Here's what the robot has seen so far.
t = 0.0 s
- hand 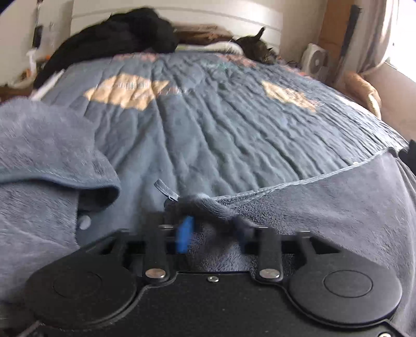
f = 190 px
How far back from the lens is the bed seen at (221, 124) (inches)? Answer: 13.5 inches
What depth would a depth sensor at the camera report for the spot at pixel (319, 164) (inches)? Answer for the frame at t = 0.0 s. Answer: 12.1 inches
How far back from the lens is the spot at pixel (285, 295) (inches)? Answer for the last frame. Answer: 2.0 inches
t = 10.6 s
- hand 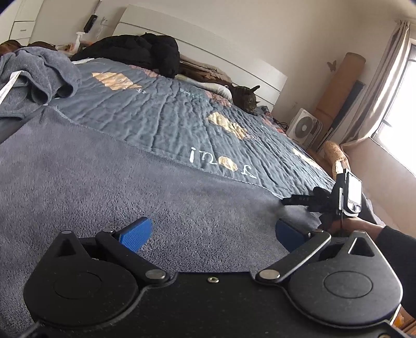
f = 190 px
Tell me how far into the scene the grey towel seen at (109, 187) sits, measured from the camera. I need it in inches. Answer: 8.4 inches
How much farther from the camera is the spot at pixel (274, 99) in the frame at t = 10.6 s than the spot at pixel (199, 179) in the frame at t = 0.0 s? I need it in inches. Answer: 62.0 inches
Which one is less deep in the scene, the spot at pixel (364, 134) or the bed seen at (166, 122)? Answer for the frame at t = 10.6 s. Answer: the bed seen at (166, 122)
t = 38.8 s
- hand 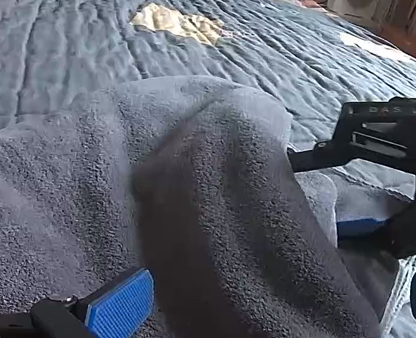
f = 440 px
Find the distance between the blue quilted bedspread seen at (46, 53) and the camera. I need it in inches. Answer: 23.0 inches
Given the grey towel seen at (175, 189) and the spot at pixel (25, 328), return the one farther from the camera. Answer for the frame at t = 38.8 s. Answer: the grey towel seen at (175, 189)
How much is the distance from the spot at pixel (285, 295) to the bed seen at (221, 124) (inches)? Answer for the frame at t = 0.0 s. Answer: 12.5 inches
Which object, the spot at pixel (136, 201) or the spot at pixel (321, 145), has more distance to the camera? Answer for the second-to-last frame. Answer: the spot at pixel (321, 145)
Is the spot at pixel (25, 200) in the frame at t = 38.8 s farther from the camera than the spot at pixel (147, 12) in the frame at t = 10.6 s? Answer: no
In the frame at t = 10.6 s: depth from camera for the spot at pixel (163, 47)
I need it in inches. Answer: 44.0 inches
